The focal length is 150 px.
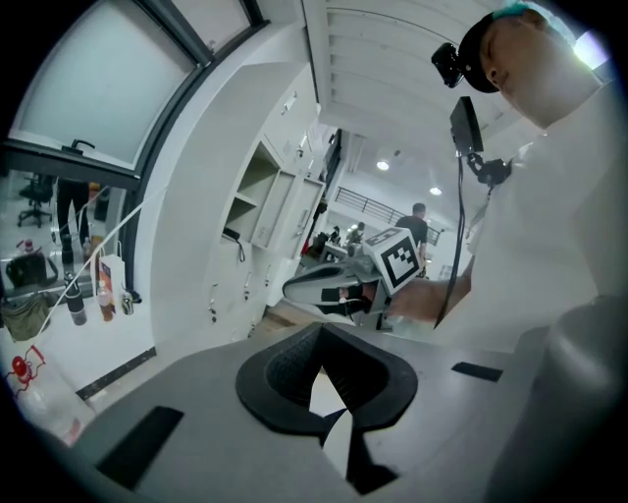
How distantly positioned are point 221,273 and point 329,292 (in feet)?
1.896

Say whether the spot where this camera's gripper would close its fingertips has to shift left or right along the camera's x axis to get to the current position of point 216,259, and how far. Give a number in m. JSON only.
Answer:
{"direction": "left", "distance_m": 0.397}

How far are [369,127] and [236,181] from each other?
2.076 m

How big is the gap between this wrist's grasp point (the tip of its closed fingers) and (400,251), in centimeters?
12.9

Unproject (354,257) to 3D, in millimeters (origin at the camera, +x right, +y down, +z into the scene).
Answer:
(58, 10, 221)

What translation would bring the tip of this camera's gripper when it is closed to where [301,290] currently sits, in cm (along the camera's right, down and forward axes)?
(-2.7, -0.4, 7.4)

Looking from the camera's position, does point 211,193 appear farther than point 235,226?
No

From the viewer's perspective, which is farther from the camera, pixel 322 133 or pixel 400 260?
pixel 322 133

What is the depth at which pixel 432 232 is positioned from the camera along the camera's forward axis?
487.9cm

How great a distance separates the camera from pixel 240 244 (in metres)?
0.644

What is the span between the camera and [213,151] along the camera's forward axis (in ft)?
1.480

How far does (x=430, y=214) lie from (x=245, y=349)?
6.578 metres

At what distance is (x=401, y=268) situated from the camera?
0.573ft

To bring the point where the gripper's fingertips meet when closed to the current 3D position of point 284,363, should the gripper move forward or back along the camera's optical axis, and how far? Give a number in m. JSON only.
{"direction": "back", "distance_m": 0.044}

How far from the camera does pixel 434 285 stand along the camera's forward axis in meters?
0.203

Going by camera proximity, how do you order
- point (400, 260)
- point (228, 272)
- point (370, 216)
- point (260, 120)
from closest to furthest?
1. point (400, 260)
2. point (260, 120)
3. point (228, 272)
4. point (370, 216)

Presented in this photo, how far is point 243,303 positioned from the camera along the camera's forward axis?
886mm

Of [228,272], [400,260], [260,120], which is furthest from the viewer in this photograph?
[228,272]

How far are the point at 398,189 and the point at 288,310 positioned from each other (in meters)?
5.846

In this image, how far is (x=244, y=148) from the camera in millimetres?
435

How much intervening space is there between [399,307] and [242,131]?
2.344ft

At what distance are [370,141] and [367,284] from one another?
5.577 metres

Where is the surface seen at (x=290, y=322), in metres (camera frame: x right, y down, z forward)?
(-0.274, 0.763, 1.484)

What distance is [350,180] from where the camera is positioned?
547.0cm

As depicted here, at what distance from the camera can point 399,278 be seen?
0.175 meters

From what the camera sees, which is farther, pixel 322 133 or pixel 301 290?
pixel 322 133

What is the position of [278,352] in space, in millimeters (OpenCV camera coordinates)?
(-19, 51, 66)
